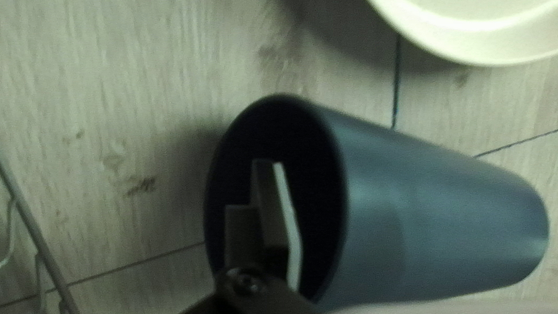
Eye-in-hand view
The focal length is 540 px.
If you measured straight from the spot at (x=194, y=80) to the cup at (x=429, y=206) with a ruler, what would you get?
approx. 0.103m

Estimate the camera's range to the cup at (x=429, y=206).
approx. 0.192m

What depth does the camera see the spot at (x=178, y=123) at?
approx. 0.226m

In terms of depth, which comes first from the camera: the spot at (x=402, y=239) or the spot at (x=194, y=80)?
the spot at (x=402, y=239)

